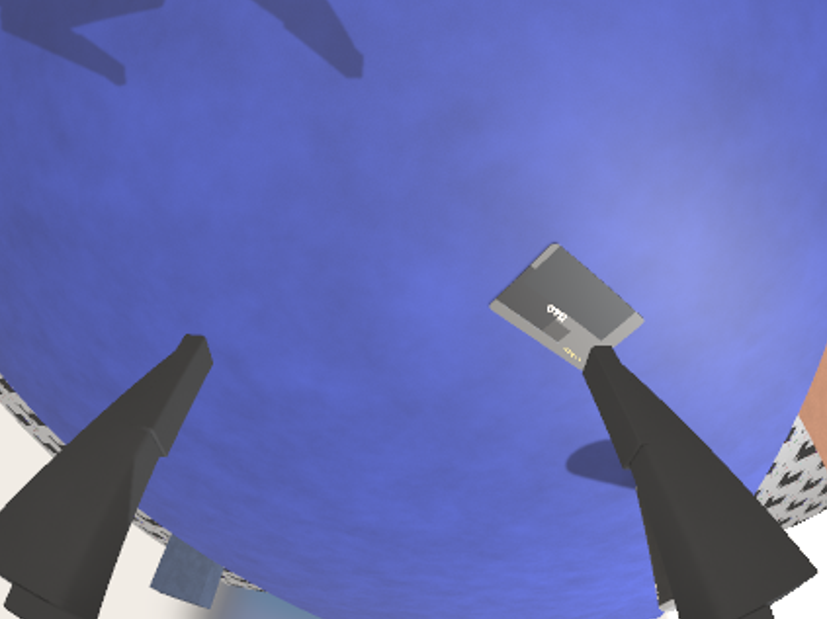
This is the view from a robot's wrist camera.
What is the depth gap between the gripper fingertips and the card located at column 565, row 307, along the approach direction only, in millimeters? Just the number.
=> 107
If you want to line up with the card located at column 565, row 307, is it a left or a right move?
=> right
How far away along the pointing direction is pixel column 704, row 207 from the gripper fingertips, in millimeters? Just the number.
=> 96
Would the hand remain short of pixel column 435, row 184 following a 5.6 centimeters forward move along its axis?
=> Yes
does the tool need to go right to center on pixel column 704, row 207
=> Yes
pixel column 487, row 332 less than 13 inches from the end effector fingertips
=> Yes
